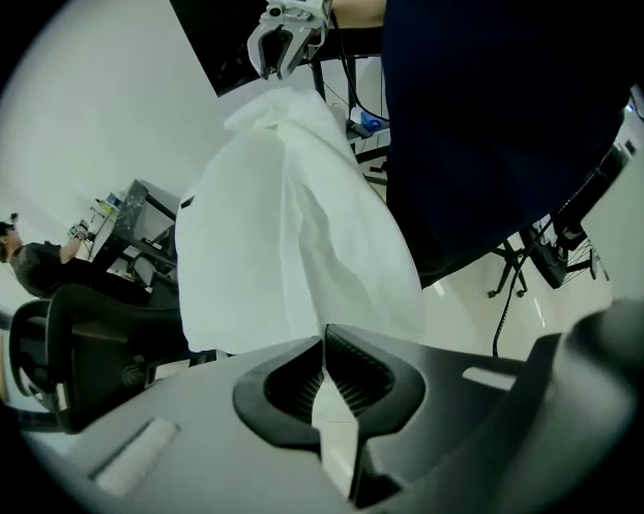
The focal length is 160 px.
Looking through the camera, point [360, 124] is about 72.9 centimeters away.
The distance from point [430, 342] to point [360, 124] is 143.6 centimeters.
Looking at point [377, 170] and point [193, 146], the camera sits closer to point [193, 146].
